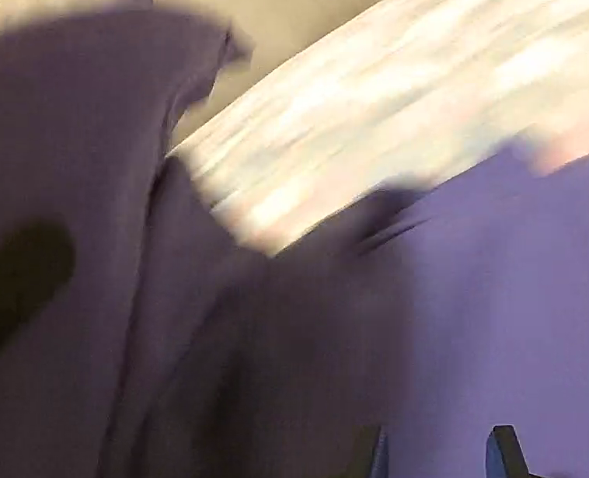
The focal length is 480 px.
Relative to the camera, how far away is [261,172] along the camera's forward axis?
682mm

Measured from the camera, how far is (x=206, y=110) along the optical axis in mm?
1657

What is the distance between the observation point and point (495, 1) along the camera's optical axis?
705mm

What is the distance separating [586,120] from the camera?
328 millimetres

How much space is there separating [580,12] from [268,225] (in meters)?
0.49

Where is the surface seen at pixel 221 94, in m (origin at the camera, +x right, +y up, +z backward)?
(-0.275, 0.505, -1.617)

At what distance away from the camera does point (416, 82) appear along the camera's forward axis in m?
0.60

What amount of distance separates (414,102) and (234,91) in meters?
1.17

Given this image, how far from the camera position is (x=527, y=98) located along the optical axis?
41.5 cm

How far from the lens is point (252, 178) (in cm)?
69.2

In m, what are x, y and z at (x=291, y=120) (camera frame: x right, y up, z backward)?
(-0.012, 0.199, -0.793)

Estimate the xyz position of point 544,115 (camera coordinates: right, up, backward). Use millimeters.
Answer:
(213, 118, -372)

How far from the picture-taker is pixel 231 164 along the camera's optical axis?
0.82 m

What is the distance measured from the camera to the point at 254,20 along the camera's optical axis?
1.45 m
